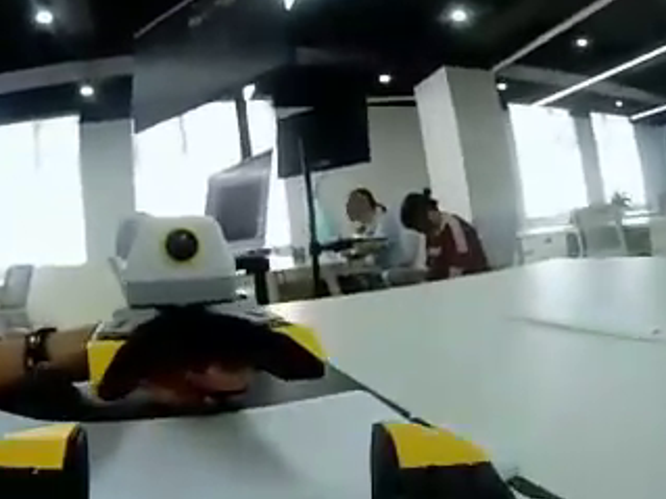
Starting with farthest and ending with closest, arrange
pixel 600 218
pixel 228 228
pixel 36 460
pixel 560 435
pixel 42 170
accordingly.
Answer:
pixel 42 170
pixel 600 218
pixel 228 228
pixel 560 435
pixel 36 460

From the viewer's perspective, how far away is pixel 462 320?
0.55 metres

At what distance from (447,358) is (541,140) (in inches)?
221.66

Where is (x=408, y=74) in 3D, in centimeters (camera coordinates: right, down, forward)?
(91.3, -192.0, 463.4)

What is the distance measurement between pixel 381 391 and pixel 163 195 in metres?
4.61

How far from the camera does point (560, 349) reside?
0.37m

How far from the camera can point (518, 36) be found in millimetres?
3925

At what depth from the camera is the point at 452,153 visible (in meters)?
4.41

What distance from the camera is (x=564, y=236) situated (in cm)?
297.5

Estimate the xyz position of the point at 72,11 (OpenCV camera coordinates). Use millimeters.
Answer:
(-1894, -1837, 2556)

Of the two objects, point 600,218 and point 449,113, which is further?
point 449,113

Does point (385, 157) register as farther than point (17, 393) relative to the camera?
Yes

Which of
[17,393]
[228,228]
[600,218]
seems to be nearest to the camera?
[17,393]

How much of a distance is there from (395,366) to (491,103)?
15.501ft

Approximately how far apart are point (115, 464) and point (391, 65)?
473.6 cm

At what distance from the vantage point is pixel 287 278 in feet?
7.98

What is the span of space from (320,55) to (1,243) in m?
3.97

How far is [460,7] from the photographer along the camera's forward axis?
3.42 m

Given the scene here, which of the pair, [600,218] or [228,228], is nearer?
[228,228]

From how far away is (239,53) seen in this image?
0.98 meters

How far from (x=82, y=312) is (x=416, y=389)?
4525 millimetres

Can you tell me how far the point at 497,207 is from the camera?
439.9cm

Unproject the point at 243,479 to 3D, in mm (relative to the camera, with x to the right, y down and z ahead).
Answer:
(-40, 119, 202)
